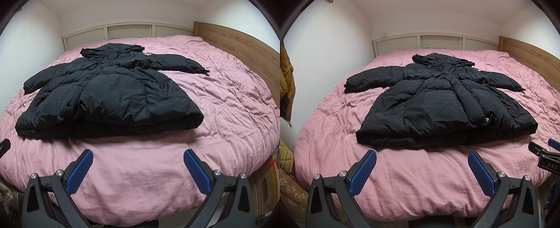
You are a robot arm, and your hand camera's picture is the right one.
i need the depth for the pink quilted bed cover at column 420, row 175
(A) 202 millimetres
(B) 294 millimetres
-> (A) 202 millimetres
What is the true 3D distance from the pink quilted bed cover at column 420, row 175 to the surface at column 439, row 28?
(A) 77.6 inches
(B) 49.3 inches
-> (A) 77.6 inches
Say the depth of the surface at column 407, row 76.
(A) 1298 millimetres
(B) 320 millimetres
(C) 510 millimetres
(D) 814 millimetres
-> (C) 510 millimetres
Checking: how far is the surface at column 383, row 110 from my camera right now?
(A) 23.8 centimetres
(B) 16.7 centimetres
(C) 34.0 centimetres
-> (C) 34.0 centimetres
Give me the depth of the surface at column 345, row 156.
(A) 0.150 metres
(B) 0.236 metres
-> (B) 0.236 metres
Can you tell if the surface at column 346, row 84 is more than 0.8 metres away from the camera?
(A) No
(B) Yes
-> (A) No
